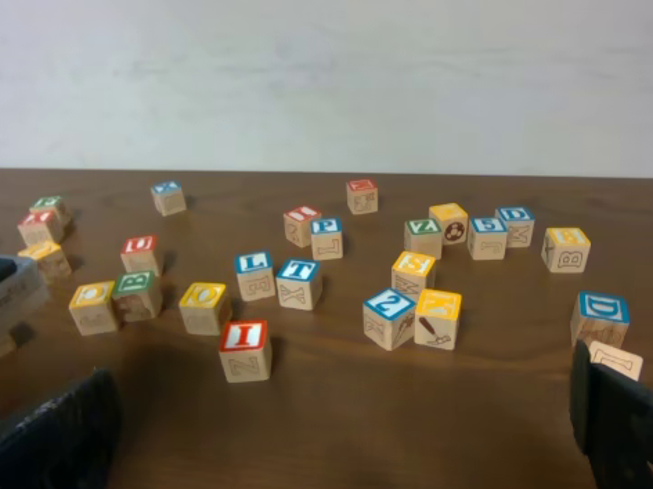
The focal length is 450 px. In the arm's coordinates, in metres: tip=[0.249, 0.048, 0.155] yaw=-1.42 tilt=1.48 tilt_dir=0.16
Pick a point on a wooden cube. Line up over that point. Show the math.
Wooden cube: at (244, 351)
Going straight down, the gripper lands: below the picture
Offset right in the picture: about -0.078 m
Offset up in the picture: about 0.160 m
Picture right, in the arm's axes = (cos(yaw), sin(yaw)) = (cos(-1.42), sin(-1.42)) = (0.150, -0.989)
Picture up, in the arm's axes = (-sin(yaw), cos(yaw)) = (0.989, 0.150)
Move = offset right * picture right + offset up * picture up = -0.078 * (0.150, -0.989) + 0.160 * (0.989, 0.150) = (0.147, 0.101) m
Goal = tip + move = (0.249, 0.048) + (0.147, 0.101) = (0.396, 0.149) m
Distance to move = sqrt(0.147^2 + 0.101^2) = 0.178 m
Lined up before the move (within 0.02 m)? 0.178 >= 0.02, so no
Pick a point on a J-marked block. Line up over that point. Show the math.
J-marked block: at (601, 318)
Going straight down, the gripper lands: below the picture
Offset right in the picture: about 0.170 m
Offset up in the picture: about 0.187 m
Picture right, in the arm's axes = (cos(yaw), sin(yaw)) = (cos(-1.42), sin(-1.42)) = (0.150, -0.989)
Picture up, in the arm's axes = (-sin(yaw), cos(yaw)) = (0.989, 0.150)
Move = offset right * picture right + offset up * picture up = 0.170 * (0.150, -0.989) + 0.187 * (0.989, 0.150) = (0.210, -0.140) m
Goal = tip + move = (0.249, 0.048) + (0.210, -0.140) = (0.459, -0.092) m
Distance to move = sqrt(0.210^2 + (-0.140)^2) = 0.252 m
Lined up before the move (within 0.02 m)? 0.252 >= 0.02, so no
